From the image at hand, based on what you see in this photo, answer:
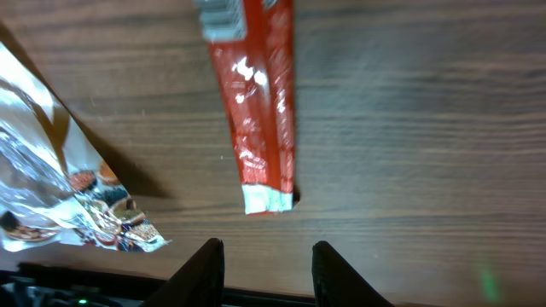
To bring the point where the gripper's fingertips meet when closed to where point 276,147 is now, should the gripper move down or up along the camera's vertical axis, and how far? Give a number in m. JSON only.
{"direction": "up", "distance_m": 0.037}

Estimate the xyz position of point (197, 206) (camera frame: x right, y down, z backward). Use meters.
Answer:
(-0.052, 0.039, -0.199)

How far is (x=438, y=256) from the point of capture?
0.198m

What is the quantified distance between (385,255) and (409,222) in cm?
5.2

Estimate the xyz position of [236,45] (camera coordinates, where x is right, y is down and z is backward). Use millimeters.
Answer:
(-12, -39, -100)

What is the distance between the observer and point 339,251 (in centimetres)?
21.6

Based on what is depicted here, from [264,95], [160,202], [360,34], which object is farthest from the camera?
[160,202]

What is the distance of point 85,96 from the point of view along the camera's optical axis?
133 mm

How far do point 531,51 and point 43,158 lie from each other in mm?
207

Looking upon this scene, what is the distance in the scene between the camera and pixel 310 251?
225mm

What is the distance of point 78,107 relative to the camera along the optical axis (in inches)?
5.50

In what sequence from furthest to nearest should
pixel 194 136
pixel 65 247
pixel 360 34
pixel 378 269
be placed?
pixel 65 247
pixel 378 269
pixel 194 136
pixel 360 34

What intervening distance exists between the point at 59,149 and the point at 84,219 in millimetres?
45

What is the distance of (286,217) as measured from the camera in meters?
0.190

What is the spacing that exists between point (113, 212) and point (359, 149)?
14.2cm

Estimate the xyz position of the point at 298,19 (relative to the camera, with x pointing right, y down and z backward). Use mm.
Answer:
(9, -44, -91)

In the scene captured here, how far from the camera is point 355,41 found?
93 mm

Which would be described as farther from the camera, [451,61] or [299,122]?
[299,122]

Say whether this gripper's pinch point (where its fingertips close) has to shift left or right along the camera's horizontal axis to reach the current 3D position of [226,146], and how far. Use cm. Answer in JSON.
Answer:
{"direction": "left", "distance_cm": 2.3}

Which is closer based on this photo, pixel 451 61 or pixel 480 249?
pixel 451 61

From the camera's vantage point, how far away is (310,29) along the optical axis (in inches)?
3.65

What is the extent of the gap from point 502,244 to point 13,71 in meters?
0.278

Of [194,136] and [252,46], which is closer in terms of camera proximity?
[252,46]

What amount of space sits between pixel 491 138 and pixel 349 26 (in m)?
0.079

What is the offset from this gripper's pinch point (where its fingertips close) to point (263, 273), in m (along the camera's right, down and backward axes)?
(-0.007, 0.089, -0.186)

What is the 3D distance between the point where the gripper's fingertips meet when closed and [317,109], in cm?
6.1

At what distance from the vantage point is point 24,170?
139 mm
